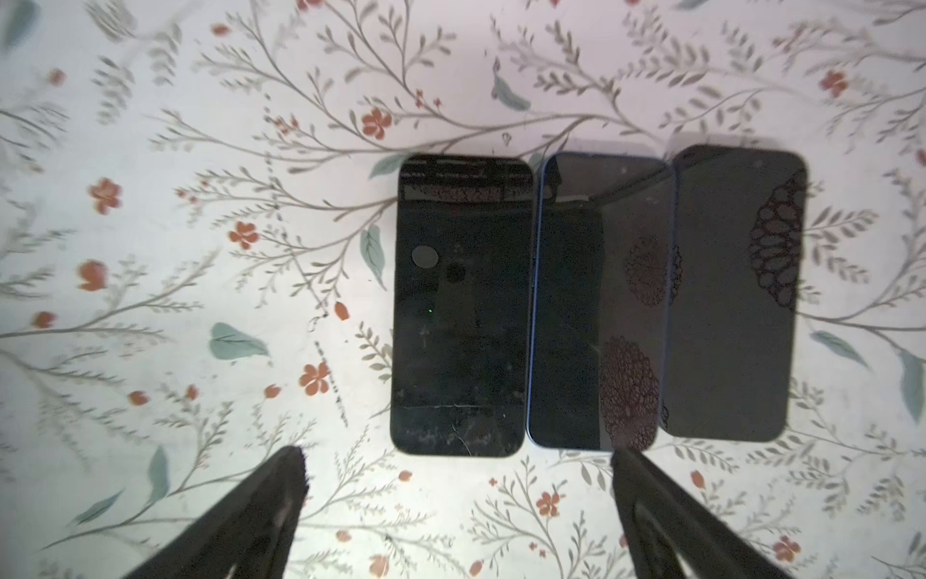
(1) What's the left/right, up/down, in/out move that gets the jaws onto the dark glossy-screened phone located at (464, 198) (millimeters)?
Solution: Travel 2 mm to the right, 49 mm up and 112 mm forward.
